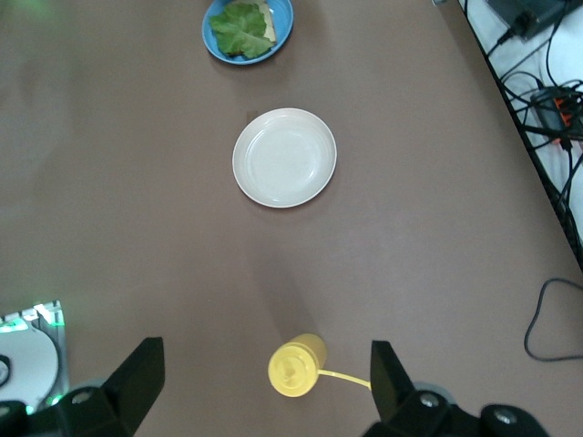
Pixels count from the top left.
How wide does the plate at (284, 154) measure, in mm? It measures about 197 millimeters.
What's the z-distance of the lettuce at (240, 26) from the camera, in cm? 73.5 centimeters.
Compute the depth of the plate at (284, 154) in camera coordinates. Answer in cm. Looks like 67.9 centimeters.
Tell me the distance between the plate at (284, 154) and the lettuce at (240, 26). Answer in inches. ~11.8 inches
